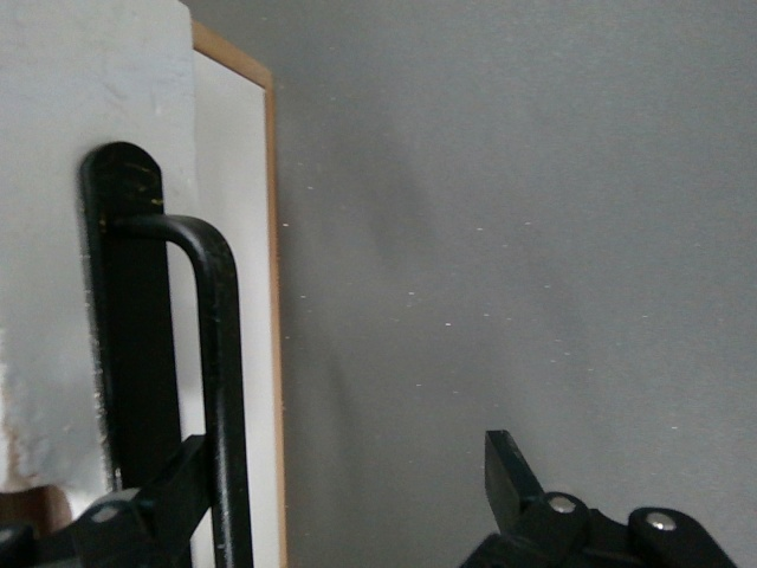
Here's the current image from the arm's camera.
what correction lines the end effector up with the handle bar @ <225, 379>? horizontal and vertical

Left by 3.4 cm, up by 4.0 cm

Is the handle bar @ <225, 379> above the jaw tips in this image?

Yes

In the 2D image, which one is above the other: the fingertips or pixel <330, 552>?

The fingertips

